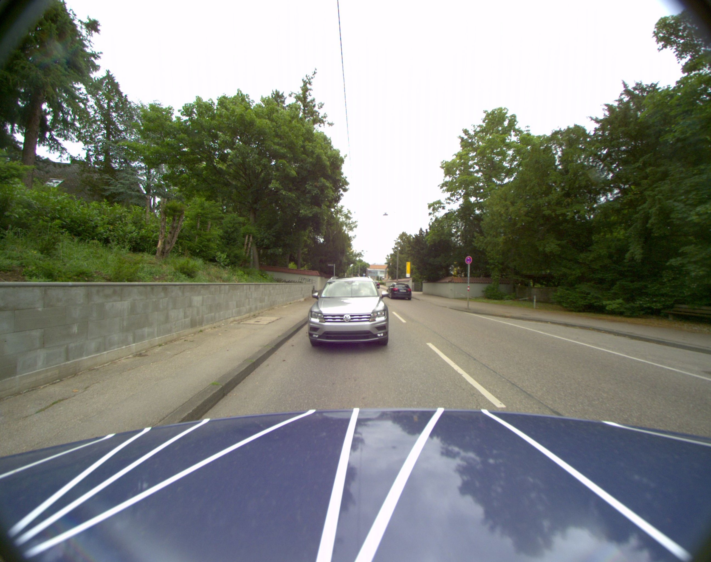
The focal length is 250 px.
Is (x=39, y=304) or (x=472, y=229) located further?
(x=472, y=229)

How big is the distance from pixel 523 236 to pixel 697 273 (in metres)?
6.90

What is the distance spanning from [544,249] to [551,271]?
1.61 m

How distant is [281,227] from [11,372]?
51.6ft

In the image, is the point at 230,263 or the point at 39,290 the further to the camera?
the point at 230,263

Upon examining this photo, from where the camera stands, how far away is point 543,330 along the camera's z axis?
8.94 m

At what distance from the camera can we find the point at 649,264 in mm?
11802

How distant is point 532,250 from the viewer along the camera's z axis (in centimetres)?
1446

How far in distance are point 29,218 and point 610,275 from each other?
67.1 feet

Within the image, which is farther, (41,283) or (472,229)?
(472,229)

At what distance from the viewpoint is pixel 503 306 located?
1668cm

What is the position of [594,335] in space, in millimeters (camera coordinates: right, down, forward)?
(7937, 1733, 8334)

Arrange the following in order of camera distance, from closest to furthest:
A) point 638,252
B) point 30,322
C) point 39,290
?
point 30,322 < point 39,290 < point 638,252

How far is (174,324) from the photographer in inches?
210

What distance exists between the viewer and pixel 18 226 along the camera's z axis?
552cm

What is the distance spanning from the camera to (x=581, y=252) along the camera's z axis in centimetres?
1332

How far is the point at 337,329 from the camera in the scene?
16.8 feet

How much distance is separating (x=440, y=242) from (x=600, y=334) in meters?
17.0

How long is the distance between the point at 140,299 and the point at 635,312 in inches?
680

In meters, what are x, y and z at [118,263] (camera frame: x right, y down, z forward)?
(-6.41, -0.56, 6.71)

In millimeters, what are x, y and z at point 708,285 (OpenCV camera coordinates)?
(12908, 58, 9159)

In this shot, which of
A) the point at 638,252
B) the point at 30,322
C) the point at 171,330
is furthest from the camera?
the point at 638,252

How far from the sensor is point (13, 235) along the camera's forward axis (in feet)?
17.9
